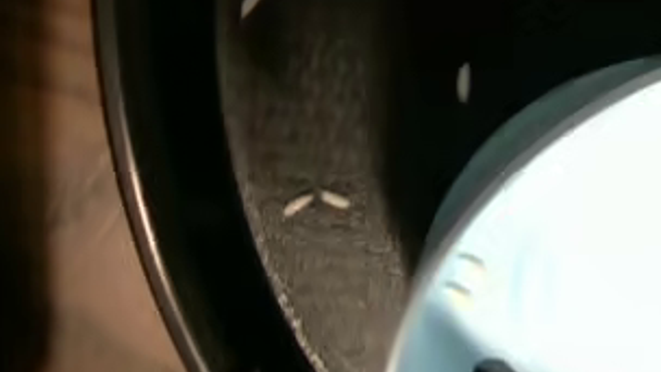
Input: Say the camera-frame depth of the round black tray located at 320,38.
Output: 13.4 cm from the camera.
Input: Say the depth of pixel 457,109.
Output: 13.8 cm from the camera.
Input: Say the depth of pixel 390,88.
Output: 13.7 cm from the camera.
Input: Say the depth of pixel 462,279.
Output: 14.9 cm from the camera.
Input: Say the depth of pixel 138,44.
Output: 12.3 cm from the camera.
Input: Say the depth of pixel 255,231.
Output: 14.8 cm from the camera.
